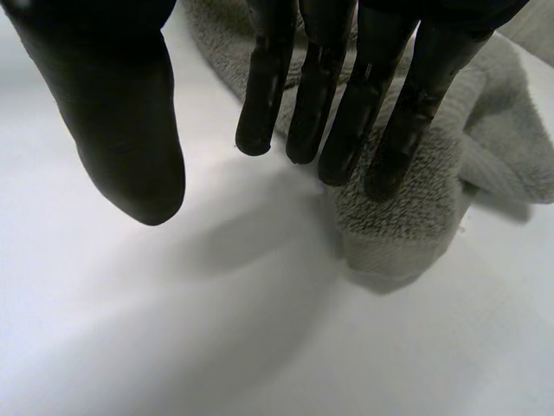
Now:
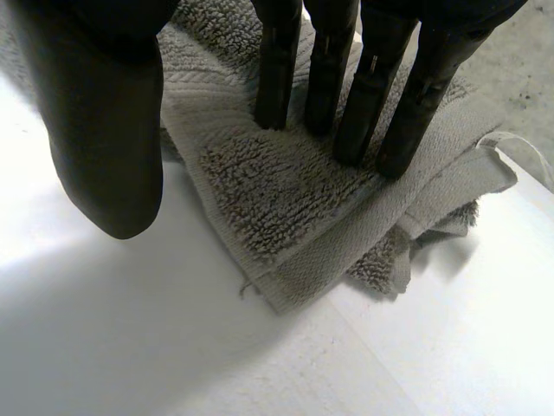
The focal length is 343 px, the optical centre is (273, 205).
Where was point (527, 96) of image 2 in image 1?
out of view
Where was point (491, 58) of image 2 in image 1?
out of view
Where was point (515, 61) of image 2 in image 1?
out of view
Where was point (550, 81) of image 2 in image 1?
out of view
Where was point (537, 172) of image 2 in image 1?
out of view
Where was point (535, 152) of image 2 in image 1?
out of view
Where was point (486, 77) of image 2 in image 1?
out of view
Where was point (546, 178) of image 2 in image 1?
out of view
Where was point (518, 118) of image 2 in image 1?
out of view
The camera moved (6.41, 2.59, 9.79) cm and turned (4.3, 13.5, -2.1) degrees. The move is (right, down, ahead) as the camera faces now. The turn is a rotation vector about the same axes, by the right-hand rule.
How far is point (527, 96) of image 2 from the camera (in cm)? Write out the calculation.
In image 1: out of view, so can't triangulate
Depth by eye ≈ 50.5 cm
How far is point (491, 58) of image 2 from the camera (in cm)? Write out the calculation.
In image 1: out of view, so can't triangulate
Depth by eye ≈ 52.3 cm
